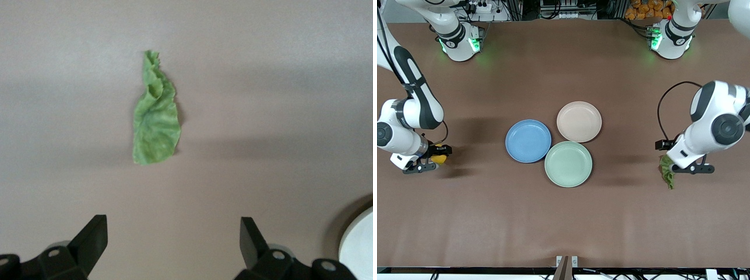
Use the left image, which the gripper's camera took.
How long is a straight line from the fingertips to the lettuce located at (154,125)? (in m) 0.172 meters
